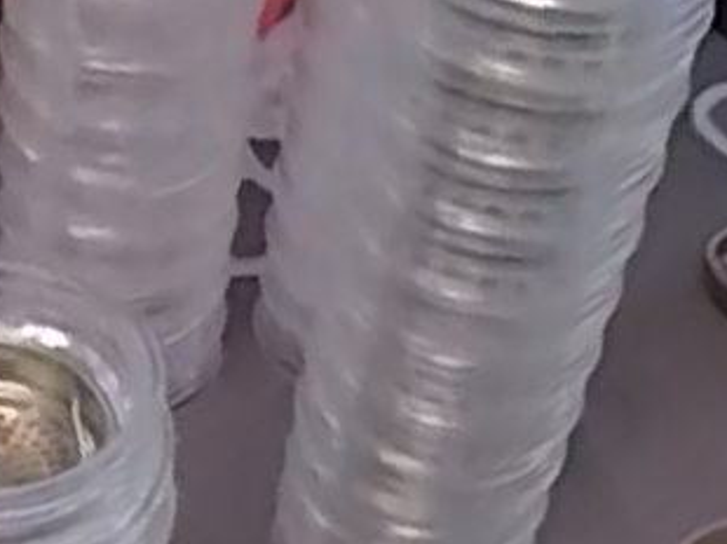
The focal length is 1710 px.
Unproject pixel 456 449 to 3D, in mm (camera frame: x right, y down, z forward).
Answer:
(22, 42, 408)

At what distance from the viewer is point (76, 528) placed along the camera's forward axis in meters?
0.28

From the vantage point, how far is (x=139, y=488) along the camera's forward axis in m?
0.28

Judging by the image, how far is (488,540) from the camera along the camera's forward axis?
1.431ft

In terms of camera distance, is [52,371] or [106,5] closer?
[52,371]

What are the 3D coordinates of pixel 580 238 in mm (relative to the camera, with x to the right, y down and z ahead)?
(46, -7, 368)

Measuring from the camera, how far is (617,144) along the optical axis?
0.35m

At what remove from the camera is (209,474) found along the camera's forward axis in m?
0.49

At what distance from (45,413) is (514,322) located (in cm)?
11.5

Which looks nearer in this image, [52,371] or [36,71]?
[52,371]

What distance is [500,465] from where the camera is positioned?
41.5 cm

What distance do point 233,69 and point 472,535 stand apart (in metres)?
0.13

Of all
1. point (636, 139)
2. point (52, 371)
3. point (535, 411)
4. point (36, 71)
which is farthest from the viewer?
point (36, 71)

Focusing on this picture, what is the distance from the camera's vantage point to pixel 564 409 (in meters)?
0.41

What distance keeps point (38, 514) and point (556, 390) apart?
0.542 ft

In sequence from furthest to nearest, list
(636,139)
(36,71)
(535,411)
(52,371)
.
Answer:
(36,71)
(535,411)
(636,139)
(52,371)

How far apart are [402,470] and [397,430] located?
1.1 centimetres

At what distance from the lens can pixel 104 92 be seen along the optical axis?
437 mm

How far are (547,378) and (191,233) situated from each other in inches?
4.79

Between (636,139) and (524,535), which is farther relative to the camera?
(524,535)

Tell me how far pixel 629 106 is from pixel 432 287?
59 millimetres

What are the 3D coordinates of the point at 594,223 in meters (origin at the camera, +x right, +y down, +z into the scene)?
(0.048, -0.010, 0.366)

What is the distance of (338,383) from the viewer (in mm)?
424
